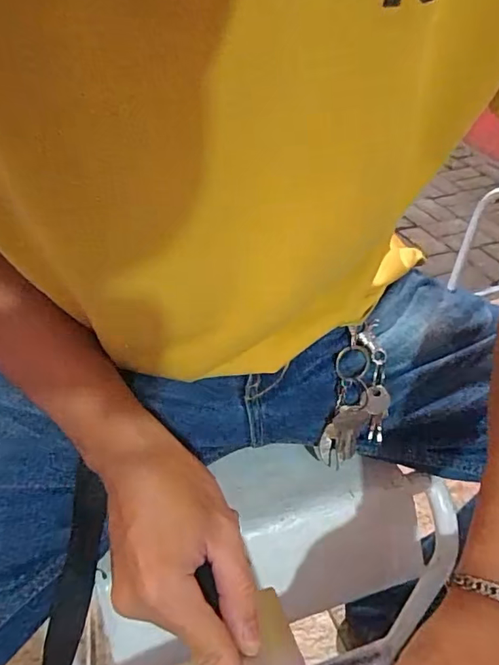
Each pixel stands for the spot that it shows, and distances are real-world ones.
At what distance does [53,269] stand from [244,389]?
16.4 centimetres

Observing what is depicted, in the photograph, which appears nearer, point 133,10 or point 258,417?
point 133,10

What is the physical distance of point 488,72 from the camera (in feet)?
0.69

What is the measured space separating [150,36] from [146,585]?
244 millimetres

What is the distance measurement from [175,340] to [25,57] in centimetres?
15.3

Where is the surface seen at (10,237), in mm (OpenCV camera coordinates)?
(-124, -49, 256)

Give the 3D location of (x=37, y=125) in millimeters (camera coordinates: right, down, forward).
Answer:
(-88, -87, 205)

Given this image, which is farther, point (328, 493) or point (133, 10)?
point (328, 493)

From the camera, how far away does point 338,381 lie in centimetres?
39.4

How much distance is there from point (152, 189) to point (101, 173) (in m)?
0.02

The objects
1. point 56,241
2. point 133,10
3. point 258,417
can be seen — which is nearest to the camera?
point 133,10

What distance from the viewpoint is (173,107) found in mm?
198

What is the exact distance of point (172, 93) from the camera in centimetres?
19.4

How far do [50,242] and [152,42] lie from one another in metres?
0.11

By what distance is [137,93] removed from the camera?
0.20 meters

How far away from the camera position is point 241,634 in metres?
0.26

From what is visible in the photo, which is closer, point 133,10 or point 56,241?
point 133,10

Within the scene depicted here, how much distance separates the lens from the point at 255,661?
255 mm

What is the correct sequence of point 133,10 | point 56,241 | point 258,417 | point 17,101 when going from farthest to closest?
1. point 258,417
2. point 56,241
3. point 17,101
4. point 133,10

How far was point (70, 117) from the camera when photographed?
20.3 cm

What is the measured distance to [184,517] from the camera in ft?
0.86

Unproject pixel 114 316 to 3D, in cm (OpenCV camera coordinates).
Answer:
(-7.5, -0.9, 27.3)

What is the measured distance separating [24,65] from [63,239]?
8.0 cm
